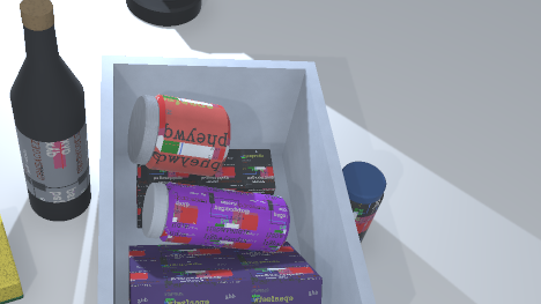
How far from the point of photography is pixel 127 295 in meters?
0.794

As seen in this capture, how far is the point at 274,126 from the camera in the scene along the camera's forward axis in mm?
926

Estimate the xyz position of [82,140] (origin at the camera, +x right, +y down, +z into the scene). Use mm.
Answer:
(-212, -13, 771)

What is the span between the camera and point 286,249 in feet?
2.588

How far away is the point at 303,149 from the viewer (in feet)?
2.822

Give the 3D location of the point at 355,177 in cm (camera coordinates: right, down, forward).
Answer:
(10.2, 3.1, 81.7)

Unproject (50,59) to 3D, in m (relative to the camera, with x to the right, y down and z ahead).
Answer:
(-0.218, -0.091, 0.681)

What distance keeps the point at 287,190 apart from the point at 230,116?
131 millimetres

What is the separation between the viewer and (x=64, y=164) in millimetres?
770

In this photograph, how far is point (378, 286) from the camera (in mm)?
863

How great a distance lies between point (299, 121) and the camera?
2.879 feet

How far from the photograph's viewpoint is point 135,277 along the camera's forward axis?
26.12 inches

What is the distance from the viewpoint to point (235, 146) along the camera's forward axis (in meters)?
0.946
